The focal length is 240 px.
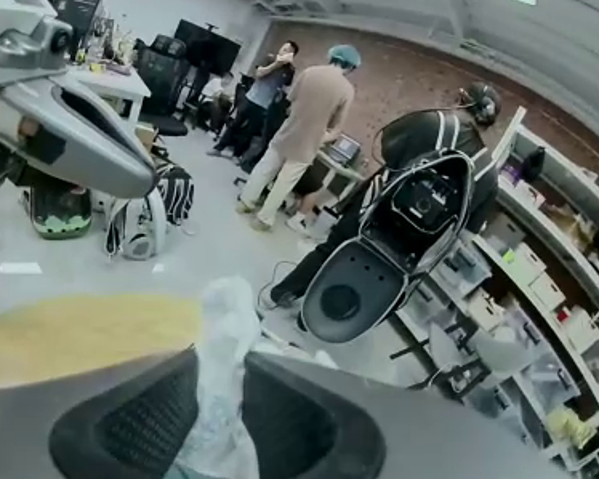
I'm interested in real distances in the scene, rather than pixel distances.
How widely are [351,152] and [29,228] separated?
2925mm

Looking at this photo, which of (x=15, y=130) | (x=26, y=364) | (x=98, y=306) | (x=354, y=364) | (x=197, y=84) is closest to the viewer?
(x=15, y=130)

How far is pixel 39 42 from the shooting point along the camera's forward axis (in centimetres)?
6.4

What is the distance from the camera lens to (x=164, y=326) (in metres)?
0.26

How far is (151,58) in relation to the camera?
61.29 inches

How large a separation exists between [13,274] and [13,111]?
1207 mm

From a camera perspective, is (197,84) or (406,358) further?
(197,84)

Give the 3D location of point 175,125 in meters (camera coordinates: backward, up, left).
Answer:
(-1.781, 1.008, 1.023)

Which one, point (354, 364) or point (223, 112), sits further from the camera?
point (223, 112)

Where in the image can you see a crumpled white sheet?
(225, 369)

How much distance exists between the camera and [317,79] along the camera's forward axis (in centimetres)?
154.9

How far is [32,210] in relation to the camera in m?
0.68

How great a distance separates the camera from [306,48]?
11.316 feet

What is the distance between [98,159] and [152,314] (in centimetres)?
23.3

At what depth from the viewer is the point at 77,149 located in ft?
0.28

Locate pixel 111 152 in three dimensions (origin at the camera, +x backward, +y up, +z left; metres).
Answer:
(-0.099, 0.048, 0.098)

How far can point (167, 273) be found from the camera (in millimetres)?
1179

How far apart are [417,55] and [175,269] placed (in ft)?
11.26
